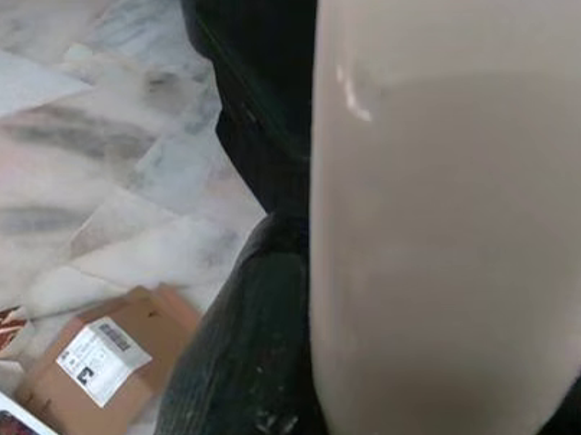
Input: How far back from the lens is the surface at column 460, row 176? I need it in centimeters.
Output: Roughly 6.4cm.
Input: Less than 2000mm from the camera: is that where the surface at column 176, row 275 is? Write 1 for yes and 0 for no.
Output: 1
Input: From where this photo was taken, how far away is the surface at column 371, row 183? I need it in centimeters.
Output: The camera is 6.9cm from the surface at column 371, row 183.
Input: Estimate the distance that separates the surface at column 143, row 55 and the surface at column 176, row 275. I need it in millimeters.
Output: 505mm or so.
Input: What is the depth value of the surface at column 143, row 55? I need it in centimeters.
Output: The camera is 115.2cm from the surface at column 143, row 55.
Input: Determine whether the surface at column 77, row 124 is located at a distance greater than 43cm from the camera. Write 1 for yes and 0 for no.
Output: 1
